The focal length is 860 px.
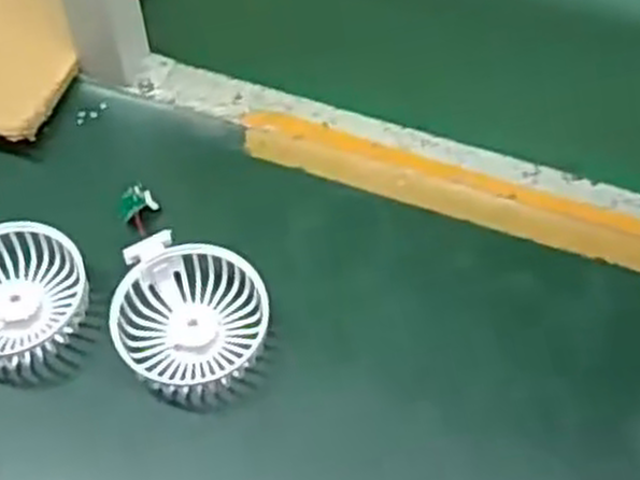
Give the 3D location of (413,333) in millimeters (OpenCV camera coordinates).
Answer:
(55, 55, 510)

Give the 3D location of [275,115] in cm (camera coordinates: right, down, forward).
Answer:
(-3.1, -8.7, 60.4)

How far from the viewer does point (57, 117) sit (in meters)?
0.606

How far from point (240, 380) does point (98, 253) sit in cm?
12.9

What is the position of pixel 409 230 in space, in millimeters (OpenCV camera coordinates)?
(57, -6, 549)

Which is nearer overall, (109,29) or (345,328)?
(345,328)

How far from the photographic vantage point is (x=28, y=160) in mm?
590

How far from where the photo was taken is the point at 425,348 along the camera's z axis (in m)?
0.505

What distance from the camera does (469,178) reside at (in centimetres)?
57.1

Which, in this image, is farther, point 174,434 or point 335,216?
point 335,216

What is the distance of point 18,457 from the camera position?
0.482 meters

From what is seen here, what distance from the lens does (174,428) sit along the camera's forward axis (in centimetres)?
49.3

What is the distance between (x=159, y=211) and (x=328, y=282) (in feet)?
0.404

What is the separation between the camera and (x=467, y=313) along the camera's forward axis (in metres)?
0.517

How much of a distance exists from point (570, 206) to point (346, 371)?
185 mm

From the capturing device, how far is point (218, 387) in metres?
0.500

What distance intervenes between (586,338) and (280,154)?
229mm

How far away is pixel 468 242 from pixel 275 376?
14.9 cm

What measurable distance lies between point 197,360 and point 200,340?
0.012 metres

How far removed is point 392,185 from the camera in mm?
566

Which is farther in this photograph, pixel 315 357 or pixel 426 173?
pixel 426 173
